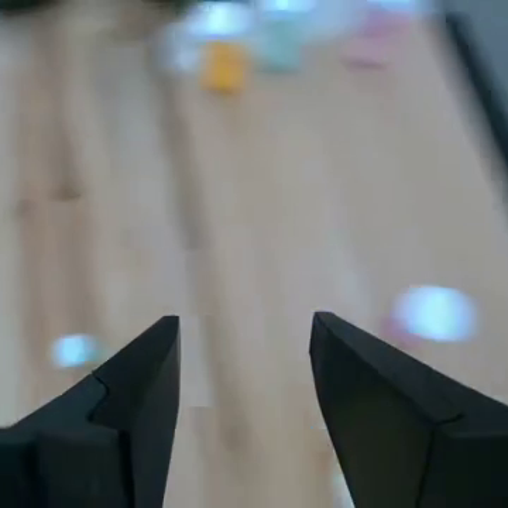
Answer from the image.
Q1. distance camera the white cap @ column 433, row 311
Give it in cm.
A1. The camera is separated from the white cap @ column 433, row 311 by 27.2 centimeters.

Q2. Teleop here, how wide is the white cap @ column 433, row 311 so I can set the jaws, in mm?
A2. The width of the white cap @ column 433, row 311 is 45 millimeters.

